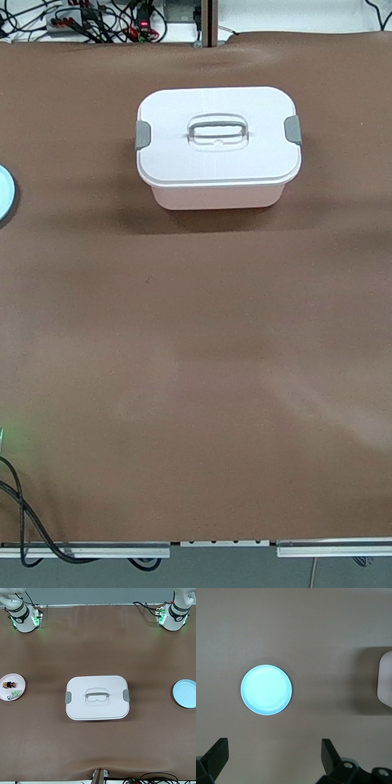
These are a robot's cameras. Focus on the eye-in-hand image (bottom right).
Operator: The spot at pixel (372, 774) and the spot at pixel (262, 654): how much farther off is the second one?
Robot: 46.7 cm
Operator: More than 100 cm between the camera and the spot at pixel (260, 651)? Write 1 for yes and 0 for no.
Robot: 0
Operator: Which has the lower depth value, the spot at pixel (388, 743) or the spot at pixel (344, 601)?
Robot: the spot at pixel (344, 601)
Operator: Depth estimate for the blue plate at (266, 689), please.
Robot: 58.3 cm
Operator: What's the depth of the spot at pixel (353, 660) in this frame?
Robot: 59.4 cm
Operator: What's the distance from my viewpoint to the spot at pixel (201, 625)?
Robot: 53.9 cm
